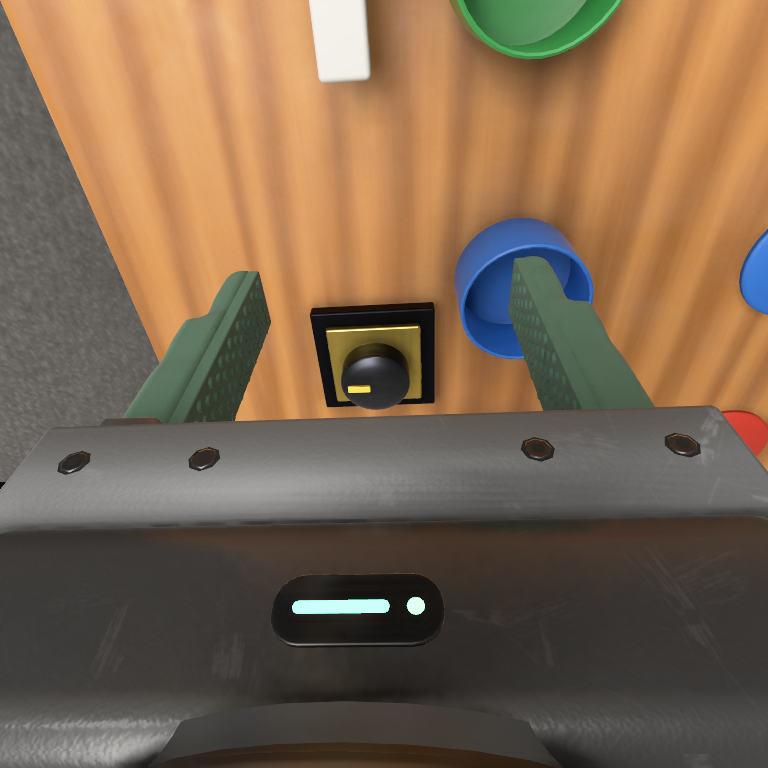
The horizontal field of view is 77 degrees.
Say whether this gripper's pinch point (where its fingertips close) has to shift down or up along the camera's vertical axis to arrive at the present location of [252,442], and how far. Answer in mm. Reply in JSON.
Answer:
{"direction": "down", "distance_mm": 40}

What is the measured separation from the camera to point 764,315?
39.2 cm

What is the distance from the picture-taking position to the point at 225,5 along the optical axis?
27.4 centimetres

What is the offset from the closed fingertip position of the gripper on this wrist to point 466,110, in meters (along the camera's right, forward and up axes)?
(0.051, 0.143, 0.141)

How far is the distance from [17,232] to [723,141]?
136.2cm

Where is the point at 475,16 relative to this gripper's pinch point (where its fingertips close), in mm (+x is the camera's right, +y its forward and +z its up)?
(51, 111, 176)

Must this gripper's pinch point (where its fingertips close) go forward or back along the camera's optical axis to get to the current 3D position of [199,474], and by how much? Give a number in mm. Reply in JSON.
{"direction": "back", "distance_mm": 89}

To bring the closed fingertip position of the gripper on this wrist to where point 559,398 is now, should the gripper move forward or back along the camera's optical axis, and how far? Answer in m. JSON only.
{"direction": "back", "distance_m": 0.051}

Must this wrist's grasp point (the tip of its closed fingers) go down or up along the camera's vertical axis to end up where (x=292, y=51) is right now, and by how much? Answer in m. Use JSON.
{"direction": "up", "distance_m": 0.166}

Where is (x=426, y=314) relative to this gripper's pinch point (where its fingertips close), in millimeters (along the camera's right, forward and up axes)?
(33, 222, 24)

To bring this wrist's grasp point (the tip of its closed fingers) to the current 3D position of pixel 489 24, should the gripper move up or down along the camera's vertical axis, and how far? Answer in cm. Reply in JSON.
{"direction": "up", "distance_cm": 17.3}

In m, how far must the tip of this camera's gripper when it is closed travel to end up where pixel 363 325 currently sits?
0.231

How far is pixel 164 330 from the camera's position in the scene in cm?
41.1

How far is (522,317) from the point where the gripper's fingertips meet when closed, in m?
0.046

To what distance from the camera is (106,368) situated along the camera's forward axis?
137.5 cm

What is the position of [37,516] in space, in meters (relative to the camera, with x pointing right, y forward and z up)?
(-0.048, 0.068, -0.019)

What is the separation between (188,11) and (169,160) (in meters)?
0.086

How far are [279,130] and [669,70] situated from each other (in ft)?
0.789

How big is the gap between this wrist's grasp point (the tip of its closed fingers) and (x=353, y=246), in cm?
21.4

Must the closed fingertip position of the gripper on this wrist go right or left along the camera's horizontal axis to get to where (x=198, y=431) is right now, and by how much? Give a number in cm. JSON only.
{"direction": "left", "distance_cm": 3.1}
